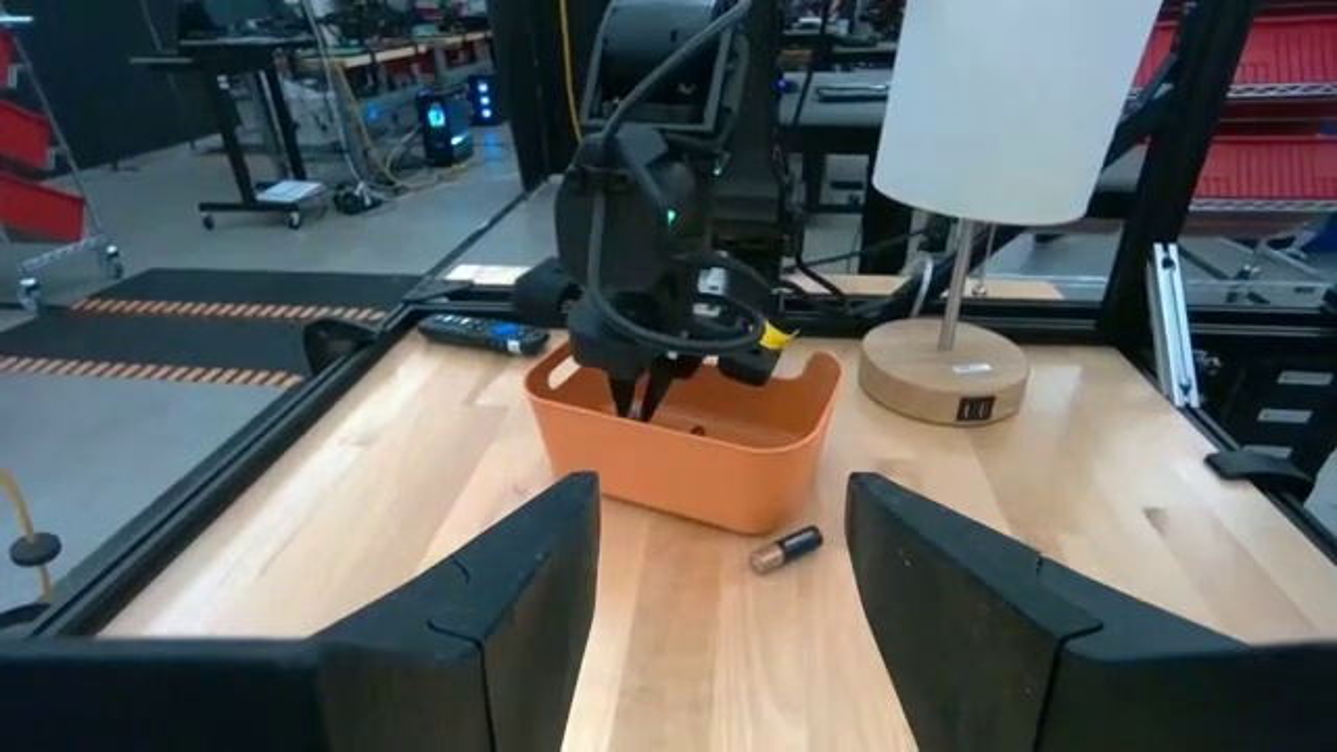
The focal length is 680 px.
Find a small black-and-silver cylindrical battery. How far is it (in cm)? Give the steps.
Pixel: (801, 542)
Edge pixels: (752, 567), (819, 533)
Span in pixels = √((819 - 752)² + (567 - 533)²) = 75 px
Physical span ≈ 4.7 cm
Distance from the camera = focal length × physical span / span in pixels = 680 × 4.7 / 75 = 42.6 cm
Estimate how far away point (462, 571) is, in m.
0.069
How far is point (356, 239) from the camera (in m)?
3.591
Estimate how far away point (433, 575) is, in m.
0.068
